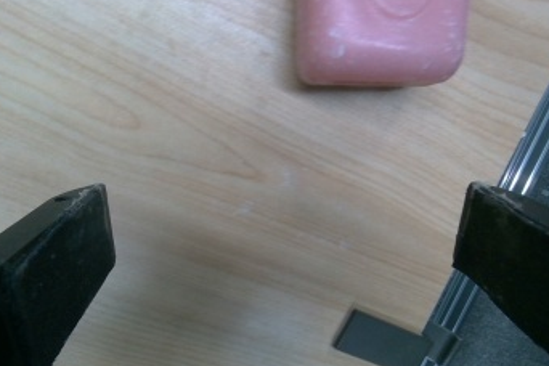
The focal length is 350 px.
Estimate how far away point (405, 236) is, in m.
0.15
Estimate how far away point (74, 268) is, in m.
0.07
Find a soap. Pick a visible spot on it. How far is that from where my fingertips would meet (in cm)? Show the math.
Where the fingertips would meet: at (291, 204), depth ≈ 11.2 cm
Soap: at (381, 36), depth ≈ 10.5 cm
Ahead = object depth − fingertip depth = 10.5 − 11.2 = -0.7 cm
Right of the fingertips ≈ 2.6 cm
Down from the fingertips ≈ -5.1 cm
Straight-line distance = √(ahead² + right² + down²) = √((-0.7)² + 2.6² + (-5.1)²) = 5.8 cm
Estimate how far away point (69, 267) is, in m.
0.07
